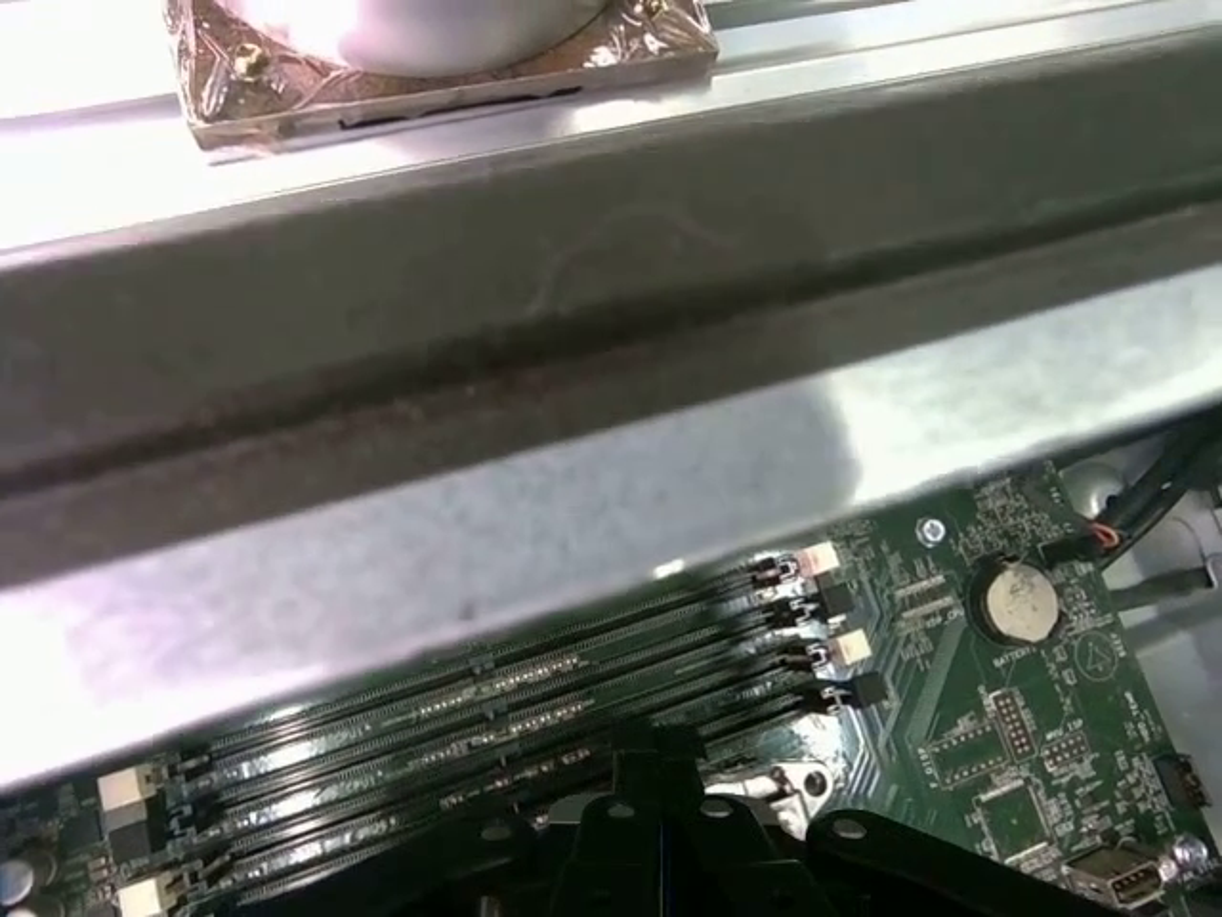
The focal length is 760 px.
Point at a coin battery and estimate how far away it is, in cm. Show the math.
Position in the image: (1014, 604)
Endpoints: (994, 640), (1032, 565)
Size in pixels = √((1032 − 994)² + (640 − 565)²) = 84 px
Actual size ≈ 2.2 cm
Distance from the camera = focal length × actual size ÷ size in pixels = 760 × 2.2 ÷ 84 = 19.9 cm
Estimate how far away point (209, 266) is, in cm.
3.0
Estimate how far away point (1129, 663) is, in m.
0.199
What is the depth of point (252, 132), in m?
0.211
